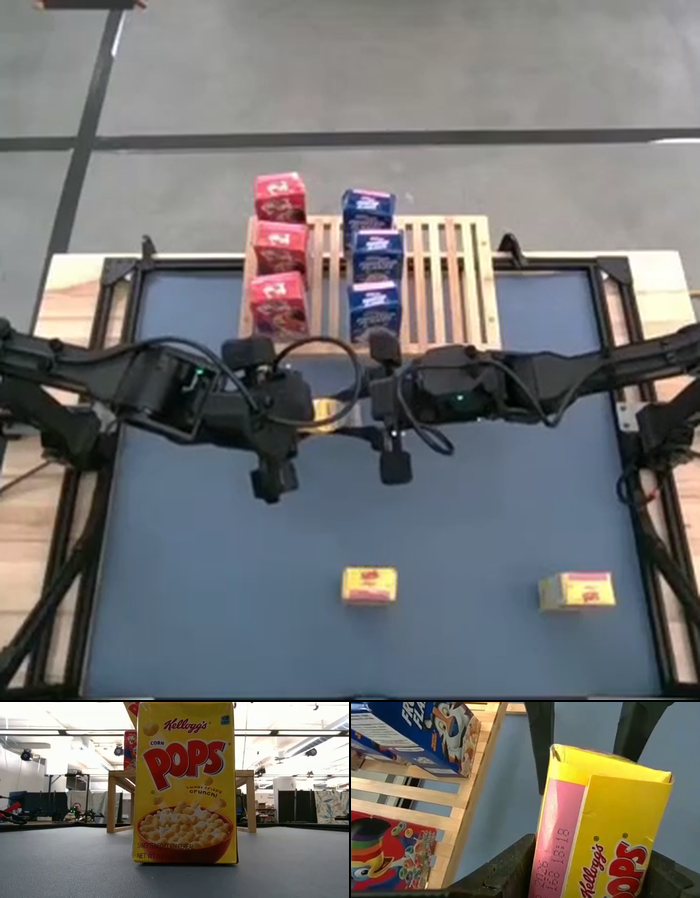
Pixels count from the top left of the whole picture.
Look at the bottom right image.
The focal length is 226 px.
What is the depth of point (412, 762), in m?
0.219
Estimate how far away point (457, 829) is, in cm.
23.9
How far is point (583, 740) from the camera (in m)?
0.428
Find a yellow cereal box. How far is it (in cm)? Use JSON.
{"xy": [609, 837], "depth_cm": 7.0}
